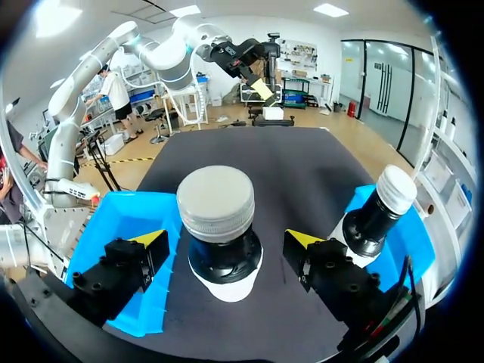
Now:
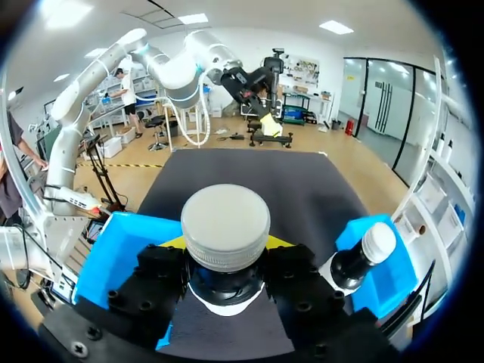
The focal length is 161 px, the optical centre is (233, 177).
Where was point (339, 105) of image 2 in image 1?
[340, 88]
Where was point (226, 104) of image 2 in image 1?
[226, 93]
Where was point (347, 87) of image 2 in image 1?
[346, 69]
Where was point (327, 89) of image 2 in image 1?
[326, 72]
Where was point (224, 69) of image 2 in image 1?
[213, 43]
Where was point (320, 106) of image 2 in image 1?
[320, 89]
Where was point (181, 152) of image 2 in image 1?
[180, 134]
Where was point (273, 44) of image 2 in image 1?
[268, 30]
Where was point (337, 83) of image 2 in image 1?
[336, 66]
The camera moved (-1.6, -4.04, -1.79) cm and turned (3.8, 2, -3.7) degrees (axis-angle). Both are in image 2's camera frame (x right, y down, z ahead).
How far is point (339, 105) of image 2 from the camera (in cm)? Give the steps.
Match in image 1: (340, 88)
Lens distortion: too large to triangulate
Depth by eye ≈ 376.5 cm
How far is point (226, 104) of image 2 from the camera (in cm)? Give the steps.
Match in image 1: (226, 93)
Lens distortion: too large to triangulate
Depth by eye ≈ 381.4 cm
